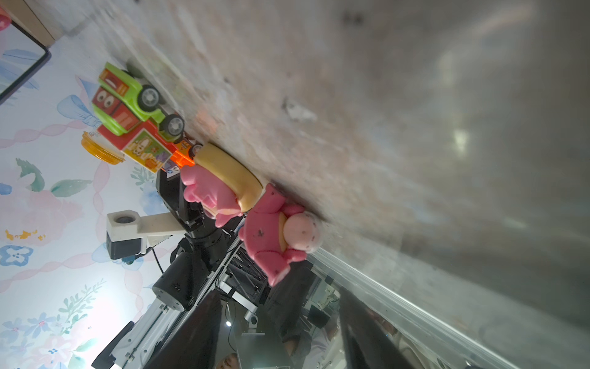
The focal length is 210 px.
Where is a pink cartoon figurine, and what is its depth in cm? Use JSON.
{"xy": [281, 229], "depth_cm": 11.7}
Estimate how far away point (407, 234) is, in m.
0.065
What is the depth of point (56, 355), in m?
0.618
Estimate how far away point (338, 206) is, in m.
0.084
